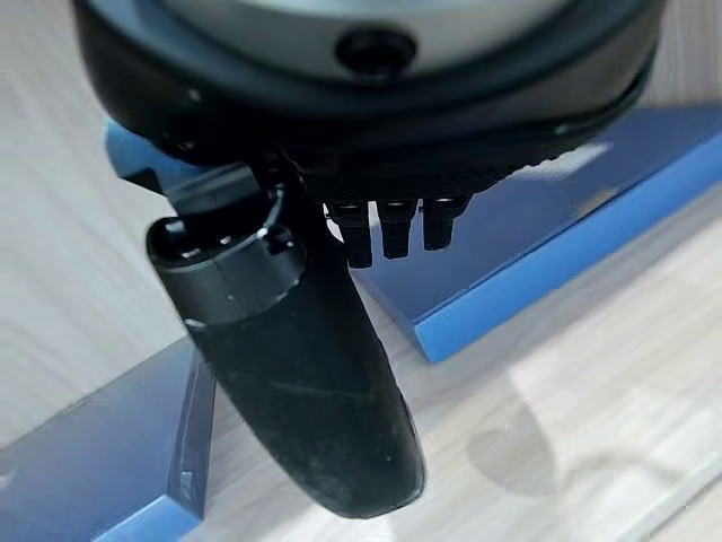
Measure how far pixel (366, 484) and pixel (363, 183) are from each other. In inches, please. The distance is about 3.5 inches.
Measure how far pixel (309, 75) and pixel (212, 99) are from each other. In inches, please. The distance is about 0.5 inches.
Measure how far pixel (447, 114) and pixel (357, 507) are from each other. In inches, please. The distance is about 4.5 inches.
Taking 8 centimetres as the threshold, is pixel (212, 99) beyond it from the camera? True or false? false
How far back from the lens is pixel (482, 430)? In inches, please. It's 8.6 inches away.
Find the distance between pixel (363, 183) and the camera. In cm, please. 6.9 centimetres, roughly.
